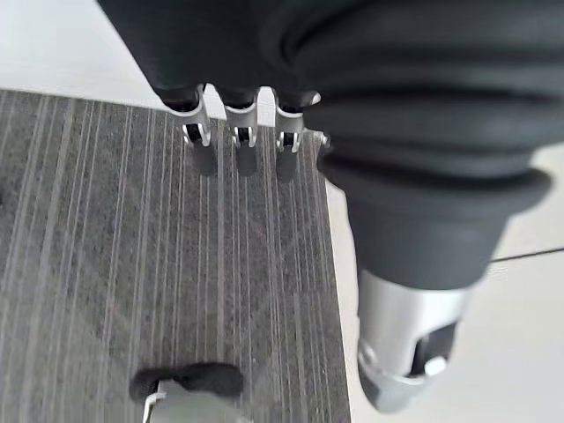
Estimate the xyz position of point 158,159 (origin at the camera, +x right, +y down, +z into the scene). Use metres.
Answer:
(-0.288, -0.153, 0.610)

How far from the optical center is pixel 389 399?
0.068 metres

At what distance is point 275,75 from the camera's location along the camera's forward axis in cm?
7.2

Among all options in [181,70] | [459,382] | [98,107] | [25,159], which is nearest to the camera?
[181,70]

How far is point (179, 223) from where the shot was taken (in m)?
0.584

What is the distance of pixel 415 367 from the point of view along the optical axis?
6.1cm

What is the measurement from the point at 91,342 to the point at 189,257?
0.712 ft

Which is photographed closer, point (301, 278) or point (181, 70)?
point (181, 70)

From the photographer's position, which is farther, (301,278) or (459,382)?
(301,278)

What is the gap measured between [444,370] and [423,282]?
40.2 centimetres

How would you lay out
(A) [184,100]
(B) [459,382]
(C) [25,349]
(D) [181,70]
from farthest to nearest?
1. (C) [25,349]
2. (B) [459,382]
3. (A) [184,100]
4. (D) [181,70]

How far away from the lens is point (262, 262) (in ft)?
2.011

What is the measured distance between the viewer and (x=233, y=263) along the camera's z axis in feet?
1.948

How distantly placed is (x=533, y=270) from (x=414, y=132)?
12.66 inches

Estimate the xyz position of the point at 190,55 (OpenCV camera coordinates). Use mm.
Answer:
(-24, -43, 67)

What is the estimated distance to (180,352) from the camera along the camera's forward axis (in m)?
0.516

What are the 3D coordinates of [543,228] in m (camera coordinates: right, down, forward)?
(0.244, 0.000, 0.257)

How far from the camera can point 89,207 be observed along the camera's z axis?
543mm

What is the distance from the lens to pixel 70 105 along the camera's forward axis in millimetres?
590

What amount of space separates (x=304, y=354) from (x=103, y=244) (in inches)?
18.23

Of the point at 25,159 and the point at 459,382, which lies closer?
the point at 459,382

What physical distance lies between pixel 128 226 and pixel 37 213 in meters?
0.157

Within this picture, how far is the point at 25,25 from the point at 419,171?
0.692 m
